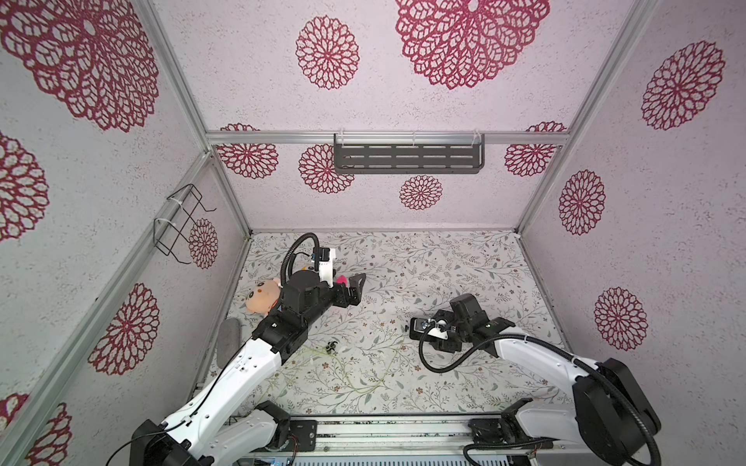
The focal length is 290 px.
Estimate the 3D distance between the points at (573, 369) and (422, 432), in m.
0.46
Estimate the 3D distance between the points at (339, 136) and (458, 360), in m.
0.74
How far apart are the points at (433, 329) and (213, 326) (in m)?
0.76
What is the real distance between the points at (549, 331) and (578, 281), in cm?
18.9
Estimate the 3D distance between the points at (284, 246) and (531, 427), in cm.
99.4
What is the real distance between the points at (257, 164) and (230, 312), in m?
0.53
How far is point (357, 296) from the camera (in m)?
0.66
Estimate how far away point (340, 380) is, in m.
0.85
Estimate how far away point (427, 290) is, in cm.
105.1
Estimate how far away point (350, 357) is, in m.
0.89
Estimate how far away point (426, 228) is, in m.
1.28
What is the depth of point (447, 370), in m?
0.65
